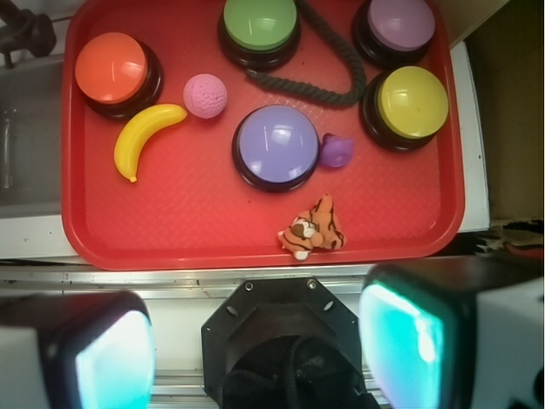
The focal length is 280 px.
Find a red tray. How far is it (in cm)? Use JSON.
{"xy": [84, 247], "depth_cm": 27.2}
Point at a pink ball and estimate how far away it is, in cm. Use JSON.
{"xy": [204, 95], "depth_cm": 26.2}
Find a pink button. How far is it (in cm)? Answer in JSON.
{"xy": [399, 24], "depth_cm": 25.4}
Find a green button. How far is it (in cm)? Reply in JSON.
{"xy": [260, 22], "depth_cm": 26.0}
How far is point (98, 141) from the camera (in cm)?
28.8
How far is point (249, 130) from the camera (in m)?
0.256
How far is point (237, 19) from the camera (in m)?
0.259
